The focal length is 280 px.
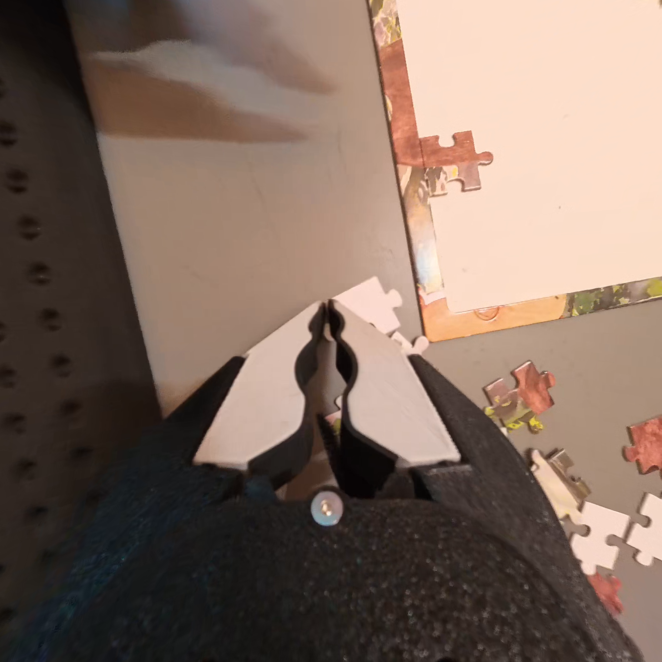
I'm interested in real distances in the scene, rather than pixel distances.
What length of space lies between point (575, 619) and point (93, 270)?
190 mm

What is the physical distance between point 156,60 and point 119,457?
205 mm

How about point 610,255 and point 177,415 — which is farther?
point 610,255

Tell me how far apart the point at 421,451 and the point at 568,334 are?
0.533ft

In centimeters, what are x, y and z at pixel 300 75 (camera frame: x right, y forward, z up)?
(-1.7, 15.5, 14.3)

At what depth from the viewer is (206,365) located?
5.96 inches

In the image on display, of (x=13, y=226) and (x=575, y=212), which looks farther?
(x=575, y=212)

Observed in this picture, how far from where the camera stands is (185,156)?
0.493 ft

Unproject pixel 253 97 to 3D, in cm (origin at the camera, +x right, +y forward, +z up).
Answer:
(-4.3, 15.3, 12.9)

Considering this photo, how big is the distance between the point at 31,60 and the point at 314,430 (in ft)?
0.735

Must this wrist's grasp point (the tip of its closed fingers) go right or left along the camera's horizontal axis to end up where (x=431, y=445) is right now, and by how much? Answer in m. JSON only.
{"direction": "right", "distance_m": 0.025}

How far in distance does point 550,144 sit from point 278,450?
22.4 centimetres

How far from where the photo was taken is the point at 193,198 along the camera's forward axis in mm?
151

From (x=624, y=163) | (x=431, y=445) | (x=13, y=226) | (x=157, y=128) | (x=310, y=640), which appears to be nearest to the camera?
(x=310, y=640)

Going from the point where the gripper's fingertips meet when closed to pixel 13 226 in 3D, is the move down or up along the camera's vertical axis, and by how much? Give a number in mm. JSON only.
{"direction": "up", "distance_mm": 32}

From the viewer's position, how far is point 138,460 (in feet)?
0.207

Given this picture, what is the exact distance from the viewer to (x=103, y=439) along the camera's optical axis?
0.129m

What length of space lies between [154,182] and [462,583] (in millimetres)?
196

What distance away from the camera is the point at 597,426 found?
0.560 ft

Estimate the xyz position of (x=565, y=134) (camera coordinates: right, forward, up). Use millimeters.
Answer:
(141, 167, 118)

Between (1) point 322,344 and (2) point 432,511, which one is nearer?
(2) point 432,511

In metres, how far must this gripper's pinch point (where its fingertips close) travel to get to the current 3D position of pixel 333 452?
0.084

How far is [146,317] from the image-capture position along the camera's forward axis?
0.149 m

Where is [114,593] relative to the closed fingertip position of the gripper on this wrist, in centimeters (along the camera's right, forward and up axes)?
(-3.2, -11.1, -5.5)

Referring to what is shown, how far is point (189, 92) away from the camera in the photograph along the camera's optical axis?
0.493 ft

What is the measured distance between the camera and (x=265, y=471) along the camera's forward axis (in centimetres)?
6.6

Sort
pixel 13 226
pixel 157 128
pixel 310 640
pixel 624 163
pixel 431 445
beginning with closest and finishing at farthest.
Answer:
pixel 310 640 → pixel 431 445 → pixel 13 226 → pixel 157 128 → pixel 624 163
